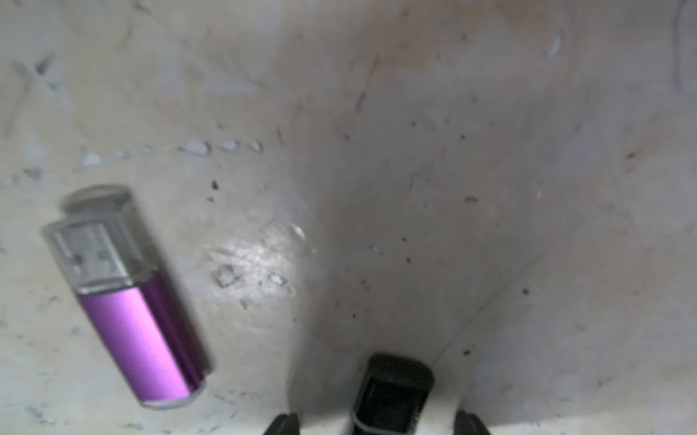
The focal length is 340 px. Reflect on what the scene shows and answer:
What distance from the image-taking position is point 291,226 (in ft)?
0.248

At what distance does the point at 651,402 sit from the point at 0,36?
16.7 cm

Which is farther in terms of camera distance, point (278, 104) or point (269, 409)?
point (269, 409)

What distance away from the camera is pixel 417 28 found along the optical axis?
0.200 ft

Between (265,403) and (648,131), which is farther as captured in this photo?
(265,403)

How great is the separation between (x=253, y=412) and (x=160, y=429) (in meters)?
0.030

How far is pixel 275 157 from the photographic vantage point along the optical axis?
0.070 meters

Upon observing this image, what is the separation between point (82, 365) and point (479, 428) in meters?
0.106

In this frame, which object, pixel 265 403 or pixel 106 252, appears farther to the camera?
pixel 265 403

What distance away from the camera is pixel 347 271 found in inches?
3.09

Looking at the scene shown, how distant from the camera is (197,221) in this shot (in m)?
0.077

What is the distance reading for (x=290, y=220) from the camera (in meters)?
0.075

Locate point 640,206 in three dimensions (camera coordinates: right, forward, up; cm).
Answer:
(6.1, 6.9, 0.2)

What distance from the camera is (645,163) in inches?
2.60

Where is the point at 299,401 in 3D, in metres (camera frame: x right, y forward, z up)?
(-0.014, 0.094, -0.049)

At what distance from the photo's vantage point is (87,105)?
6.9 centimetres

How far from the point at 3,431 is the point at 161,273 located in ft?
0.266

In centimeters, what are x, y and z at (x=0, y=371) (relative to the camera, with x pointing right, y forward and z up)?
(-9.6, 9.5, -4.0)

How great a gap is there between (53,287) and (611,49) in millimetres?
128

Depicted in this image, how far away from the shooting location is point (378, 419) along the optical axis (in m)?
0.085

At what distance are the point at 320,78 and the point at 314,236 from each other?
0.099 ft
